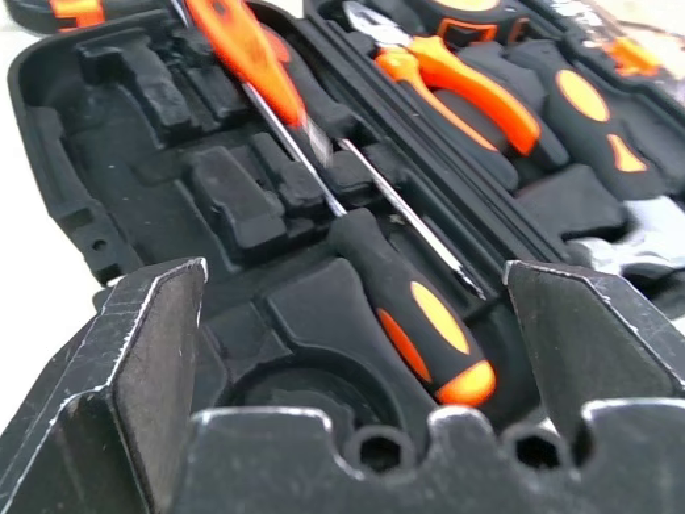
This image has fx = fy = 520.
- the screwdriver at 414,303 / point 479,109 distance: 13 cm
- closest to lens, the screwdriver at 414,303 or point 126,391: Point 126,391
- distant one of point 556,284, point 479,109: Point 479,109
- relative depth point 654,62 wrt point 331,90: 6 cm
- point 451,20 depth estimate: 29 cm
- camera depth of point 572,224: 22 cm
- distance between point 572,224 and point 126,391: 21 cm
